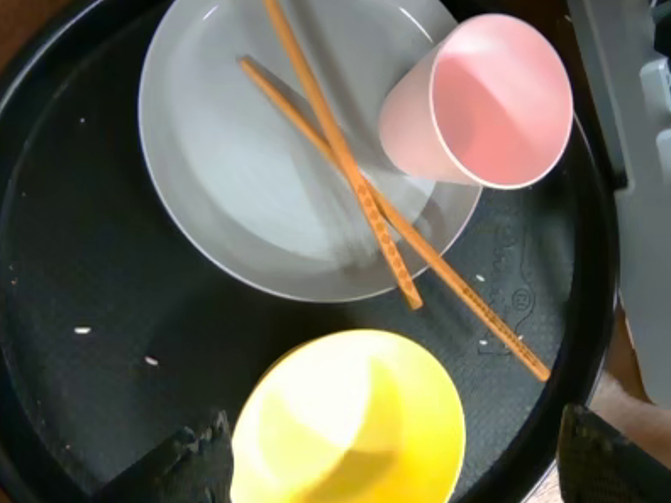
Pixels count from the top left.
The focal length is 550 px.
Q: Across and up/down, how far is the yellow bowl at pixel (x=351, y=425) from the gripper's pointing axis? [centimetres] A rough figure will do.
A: 3 left, then 16 down
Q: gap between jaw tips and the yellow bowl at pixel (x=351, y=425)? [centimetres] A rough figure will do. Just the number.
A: 23
